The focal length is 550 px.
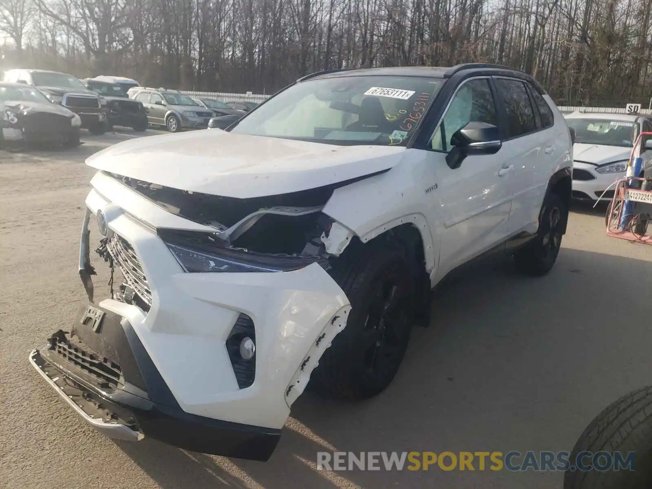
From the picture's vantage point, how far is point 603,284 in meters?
5.45

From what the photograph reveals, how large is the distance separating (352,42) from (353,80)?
1274 inches

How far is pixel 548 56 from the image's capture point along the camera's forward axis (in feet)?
94.5

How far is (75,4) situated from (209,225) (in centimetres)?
4657

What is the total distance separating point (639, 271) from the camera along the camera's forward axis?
591 centimetres

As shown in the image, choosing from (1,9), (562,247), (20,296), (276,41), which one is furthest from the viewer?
(1,9)

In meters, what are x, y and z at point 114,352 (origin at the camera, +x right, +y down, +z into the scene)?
(-0.88, 0.45, 2.31)

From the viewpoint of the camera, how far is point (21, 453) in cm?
258

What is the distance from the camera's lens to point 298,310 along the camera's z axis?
2225 millimetres

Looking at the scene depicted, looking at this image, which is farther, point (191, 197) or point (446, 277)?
point (446, 277)

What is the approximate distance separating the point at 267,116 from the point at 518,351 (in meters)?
2.47

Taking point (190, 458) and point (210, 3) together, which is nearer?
point (190, 458)

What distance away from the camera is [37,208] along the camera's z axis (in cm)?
738

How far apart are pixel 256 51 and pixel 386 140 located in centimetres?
3908

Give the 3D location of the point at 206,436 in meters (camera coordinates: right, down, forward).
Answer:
(-0.46, 0.74, 2.12)

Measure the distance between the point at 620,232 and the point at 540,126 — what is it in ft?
10.8

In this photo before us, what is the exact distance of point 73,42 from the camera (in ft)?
158

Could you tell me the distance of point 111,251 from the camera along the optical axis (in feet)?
8.71

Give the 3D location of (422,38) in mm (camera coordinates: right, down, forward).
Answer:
(5308, -11319, 30344)

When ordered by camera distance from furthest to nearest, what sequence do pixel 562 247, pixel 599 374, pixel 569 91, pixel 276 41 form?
pixel 276 41 > pixel 569 91 > pixel 562 247 > pixel 599 374

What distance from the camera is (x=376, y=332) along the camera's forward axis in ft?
9.46

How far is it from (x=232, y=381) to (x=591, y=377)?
252 cm

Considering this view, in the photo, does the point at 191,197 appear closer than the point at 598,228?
Yes
